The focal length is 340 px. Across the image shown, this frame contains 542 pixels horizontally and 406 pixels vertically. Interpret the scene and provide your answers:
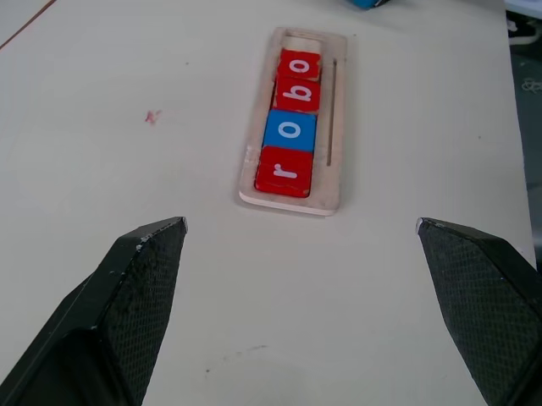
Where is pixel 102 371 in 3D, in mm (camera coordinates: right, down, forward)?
(-30, 30, 59)

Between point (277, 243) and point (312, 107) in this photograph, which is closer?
point (277, 243)

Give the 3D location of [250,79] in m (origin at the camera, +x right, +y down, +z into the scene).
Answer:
(-0.015, -0.091, 0.242)

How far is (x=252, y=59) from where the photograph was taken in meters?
0.25

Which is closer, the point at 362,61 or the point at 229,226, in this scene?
the point at 229,226

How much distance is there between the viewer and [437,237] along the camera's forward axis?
3.57 inches

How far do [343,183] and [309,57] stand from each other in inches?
4.37

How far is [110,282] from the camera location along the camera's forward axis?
64 mm

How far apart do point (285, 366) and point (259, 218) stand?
78 mm

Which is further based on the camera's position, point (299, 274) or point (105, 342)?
point (299, 274)

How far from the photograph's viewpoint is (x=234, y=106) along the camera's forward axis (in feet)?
0.75

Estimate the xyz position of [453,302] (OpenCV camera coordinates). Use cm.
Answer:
(4.7, 2.5, 8.5)

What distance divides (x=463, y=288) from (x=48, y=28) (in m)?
0.32

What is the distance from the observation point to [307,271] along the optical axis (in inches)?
6.99

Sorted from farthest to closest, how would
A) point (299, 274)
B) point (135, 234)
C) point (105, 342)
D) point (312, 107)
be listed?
point (312, 107) > point (299, 274) > point (135, 234) > point (105, 342)

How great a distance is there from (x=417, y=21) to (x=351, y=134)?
0.16 m

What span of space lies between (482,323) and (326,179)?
13.7 cm

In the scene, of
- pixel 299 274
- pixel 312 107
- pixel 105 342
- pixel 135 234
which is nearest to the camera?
pixel 105 342

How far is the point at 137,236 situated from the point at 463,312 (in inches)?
3.13

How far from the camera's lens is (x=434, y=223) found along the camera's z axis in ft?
0.30

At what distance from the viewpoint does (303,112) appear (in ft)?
0.74

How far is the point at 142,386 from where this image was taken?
0.07m

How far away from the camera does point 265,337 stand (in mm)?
159
